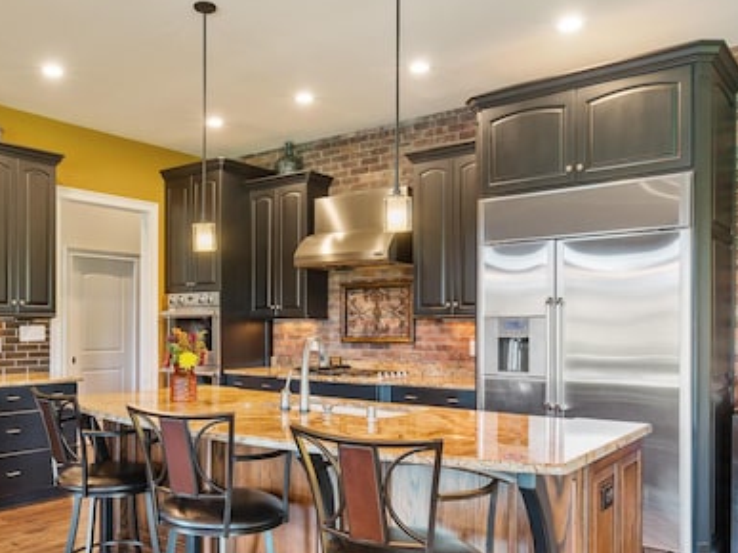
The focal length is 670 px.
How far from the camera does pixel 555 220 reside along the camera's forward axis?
165 inches

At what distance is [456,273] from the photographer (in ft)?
16.7

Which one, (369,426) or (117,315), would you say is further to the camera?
(117,315)

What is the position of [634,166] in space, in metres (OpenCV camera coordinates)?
(1.46, -0.60, 4.00)

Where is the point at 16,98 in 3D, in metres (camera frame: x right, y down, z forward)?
(-2.69, -1.36, 4.93)

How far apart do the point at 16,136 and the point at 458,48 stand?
3.47m

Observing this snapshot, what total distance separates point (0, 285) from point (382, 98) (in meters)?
3.19

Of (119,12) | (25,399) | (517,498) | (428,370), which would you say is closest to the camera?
(517,498)

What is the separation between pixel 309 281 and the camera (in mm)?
5918

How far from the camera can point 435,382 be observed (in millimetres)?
4887

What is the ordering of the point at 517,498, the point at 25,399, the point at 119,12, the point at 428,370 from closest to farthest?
the point at 517,498 < the point at 119,12 < the point at 25,399 < the point at 428,370

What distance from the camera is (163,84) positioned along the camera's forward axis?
479 centimetres

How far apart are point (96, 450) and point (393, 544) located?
194cm

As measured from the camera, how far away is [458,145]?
5.11m

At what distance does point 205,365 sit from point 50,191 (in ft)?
6.46

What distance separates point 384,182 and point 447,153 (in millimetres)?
919

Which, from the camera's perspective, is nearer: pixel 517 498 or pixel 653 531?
pixel 517 498

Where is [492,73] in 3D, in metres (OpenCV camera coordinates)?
(0.82, -1.38, 4.81)

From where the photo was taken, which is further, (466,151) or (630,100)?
(466,151)

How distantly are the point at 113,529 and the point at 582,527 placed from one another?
2505 mm

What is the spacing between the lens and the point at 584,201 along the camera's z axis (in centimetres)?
412

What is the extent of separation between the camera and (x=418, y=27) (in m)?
4.05

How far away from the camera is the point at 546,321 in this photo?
4.19m
